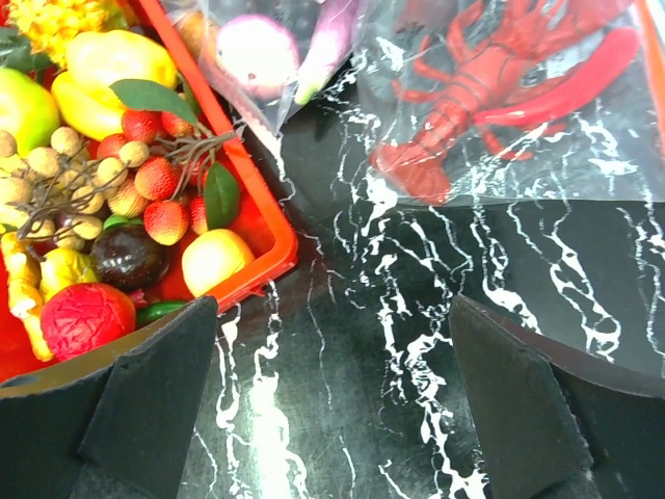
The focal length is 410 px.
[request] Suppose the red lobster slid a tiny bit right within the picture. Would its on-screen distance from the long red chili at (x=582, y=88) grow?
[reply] no
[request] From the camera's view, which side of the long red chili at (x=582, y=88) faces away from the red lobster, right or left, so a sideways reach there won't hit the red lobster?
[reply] right
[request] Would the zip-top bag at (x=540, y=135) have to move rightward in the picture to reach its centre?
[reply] no
